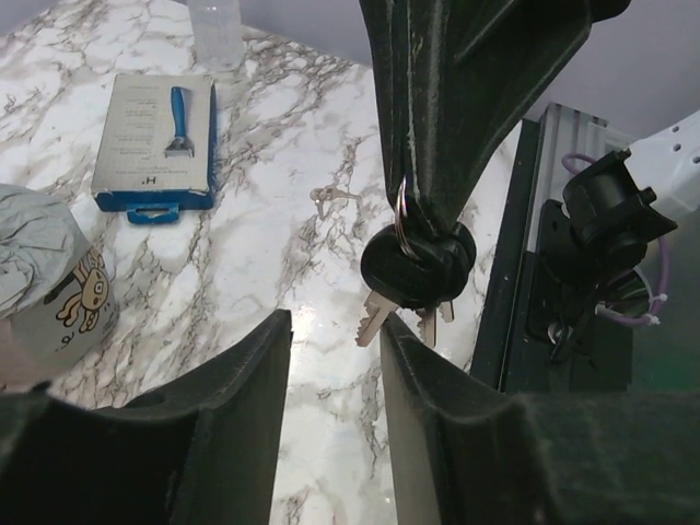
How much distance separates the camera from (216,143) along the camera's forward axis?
522 millimetres

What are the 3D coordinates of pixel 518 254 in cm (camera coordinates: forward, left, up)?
(50.1, -19.5, 1.6)

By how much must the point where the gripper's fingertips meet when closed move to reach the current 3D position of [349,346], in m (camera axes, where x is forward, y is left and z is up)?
(0.263, -0.003, -0.057)

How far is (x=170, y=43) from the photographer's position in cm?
61.4

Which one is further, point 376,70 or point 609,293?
point 609,293

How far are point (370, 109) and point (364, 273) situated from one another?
535mm

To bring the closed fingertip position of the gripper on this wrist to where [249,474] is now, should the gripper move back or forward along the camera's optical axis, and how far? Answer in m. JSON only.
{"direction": "back", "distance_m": 0.063}

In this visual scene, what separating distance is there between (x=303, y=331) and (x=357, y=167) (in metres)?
0.229

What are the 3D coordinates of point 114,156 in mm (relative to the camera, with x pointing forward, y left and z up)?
(450, 253, 117)

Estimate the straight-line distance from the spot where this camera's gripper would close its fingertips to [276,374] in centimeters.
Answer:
3.8

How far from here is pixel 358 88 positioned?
24.34 inches

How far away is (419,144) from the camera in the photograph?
0.298ft

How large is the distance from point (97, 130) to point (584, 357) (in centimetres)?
60.6

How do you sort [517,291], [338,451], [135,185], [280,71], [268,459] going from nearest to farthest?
[268,459] < [338,451] < [135,185] < [517,291] < [280,71]

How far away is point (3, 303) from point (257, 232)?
238 millimetres

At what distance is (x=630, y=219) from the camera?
0.358m

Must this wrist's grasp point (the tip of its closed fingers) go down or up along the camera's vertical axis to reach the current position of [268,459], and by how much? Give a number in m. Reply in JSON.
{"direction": "down", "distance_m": 0.029}

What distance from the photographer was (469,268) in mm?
104

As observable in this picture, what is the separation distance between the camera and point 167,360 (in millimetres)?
381

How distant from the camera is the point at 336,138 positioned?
1.828ft

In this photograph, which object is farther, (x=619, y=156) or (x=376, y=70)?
(x=619, y=156)

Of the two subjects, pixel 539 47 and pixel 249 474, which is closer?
pixel 249 474

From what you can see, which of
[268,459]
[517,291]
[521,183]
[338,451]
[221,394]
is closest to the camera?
[221,394]

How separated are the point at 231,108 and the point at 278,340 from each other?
0.516 metres

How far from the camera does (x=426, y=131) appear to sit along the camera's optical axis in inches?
3.53

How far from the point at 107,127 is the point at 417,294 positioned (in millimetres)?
492

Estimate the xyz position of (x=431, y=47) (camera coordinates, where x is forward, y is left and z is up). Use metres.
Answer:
(0.088, -0.016, 0.045)
